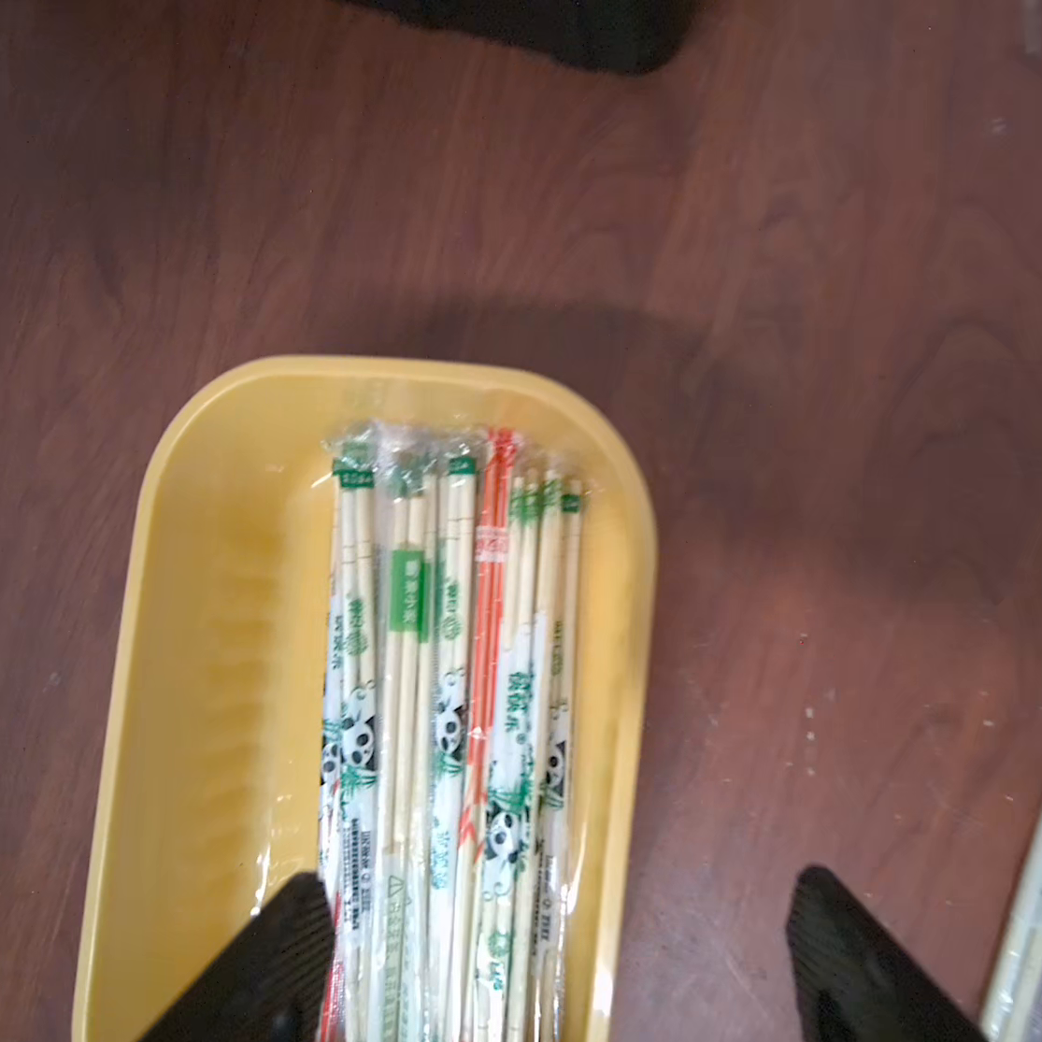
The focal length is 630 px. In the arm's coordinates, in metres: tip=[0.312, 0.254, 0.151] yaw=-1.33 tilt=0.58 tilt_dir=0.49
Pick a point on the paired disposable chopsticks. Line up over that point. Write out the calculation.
Paired disposable chopsticks: at (453, 680)
Where the gripper would land: (618, 788)
Error right in the image ≈ -0.061 m
Error up in the image ≈ 0.020 m
Image right, in the arm's axes = (cos(yaw), sin(yaw)) = (cos(-1.33), sin(-1.33)) = (0.238, -0.971)
Image up, in the arm's axes = (-sin(yaw), cos(yaw)) = (0.971, 0.238)
Move = error right × image right + error up × image up = -0.061 × (0.238, -0.971) + 0.020 × (0.971, 0.238) = (0.005, 0.064) m
New position = tip + move = (0.312, 0.254) + (0.005, 0.064) = (0.317, 0.318) m
Distance to move = √(0.005² + 0.064²) = 0.064 m
Lined up already (within 0.02 m)? 0.064 ≥ 0.02, so no
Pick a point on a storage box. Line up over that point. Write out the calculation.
Storage box: at (221, 680)
Where the gripper would land: (618, 788)
Error right in the image ≈ -0.151 m
Error up in the image ≈ 0.019 m
Image right, in the arm's axes = (cos(yaw), sin(yaw)) = (cos(-1.33), sin(-1.33)) = (0.238, -0.971)
Image up, in the arm's axes = (-sin(yaw), cos(yaw)) = (0.971, 0.238)
Move = error right × image right + error up × image up = -0.151 × (0.238, -0.971) + 0.019 × (0.971, 0.238) = (-0.017, 0.151) m
New position = tip + move = (0.312, 0.254) + (-0.017, 0.151) = (0.295, 0.405) m
Distance to move = √((-0.017)² + 0.151²) = 0.152 m
Lined up already (within 0.02 m)? 0.152 ≥ 0.02, so no
